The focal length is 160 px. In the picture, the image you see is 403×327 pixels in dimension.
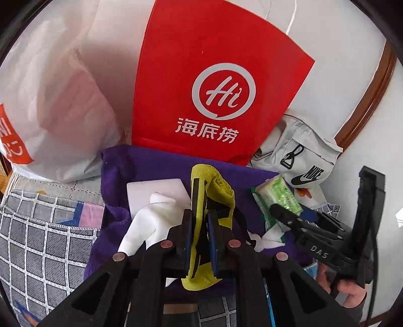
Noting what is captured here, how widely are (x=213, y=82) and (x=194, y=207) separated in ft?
0.48

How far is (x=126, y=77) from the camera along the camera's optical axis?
0.723ft

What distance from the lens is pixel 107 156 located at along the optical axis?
180 millimetres

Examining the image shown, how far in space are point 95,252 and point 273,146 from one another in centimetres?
35.1

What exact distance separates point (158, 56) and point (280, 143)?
0.28 metres

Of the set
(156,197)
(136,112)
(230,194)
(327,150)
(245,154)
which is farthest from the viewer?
(327,150)

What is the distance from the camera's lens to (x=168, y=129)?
216mm

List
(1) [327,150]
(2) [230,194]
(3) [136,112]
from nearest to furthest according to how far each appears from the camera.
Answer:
1. (2) [230,194]
2. (3) [136,112]
3. (1) [327,150]

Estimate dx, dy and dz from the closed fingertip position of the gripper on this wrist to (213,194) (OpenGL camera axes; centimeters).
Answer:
(1.2, 1.8, -0.4)

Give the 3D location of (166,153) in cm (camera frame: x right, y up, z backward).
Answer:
(-5.2, 3.4, -24.3)

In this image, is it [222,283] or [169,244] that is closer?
[169,244]

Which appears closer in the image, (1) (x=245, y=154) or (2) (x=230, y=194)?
(2) (x=230, y=194)

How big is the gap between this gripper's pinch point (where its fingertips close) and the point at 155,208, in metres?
0.05

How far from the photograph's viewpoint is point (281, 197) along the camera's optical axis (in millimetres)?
195

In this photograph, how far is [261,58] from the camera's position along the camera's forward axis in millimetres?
138

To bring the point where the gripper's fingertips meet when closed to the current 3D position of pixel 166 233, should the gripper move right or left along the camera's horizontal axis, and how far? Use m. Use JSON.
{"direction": "left", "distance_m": 0.032}

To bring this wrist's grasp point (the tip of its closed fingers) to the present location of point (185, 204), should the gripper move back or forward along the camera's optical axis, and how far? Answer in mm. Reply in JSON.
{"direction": "forward", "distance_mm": 65}

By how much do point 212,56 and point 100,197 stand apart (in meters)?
0.24

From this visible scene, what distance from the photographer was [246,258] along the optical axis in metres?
0.07

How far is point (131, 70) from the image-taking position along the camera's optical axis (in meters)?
0.21

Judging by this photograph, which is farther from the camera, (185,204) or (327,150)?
(327,150)

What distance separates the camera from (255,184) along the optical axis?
1.005 ft

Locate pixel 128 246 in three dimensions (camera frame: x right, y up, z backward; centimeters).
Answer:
(-7.1, -7.2, -13.1)

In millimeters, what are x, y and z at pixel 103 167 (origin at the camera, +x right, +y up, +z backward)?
(-128, 9, -180)

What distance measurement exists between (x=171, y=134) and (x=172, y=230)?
0.17 meters

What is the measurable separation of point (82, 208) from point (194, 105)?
213 millimetres

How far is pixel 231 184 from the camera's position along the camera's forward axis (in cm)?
29.0
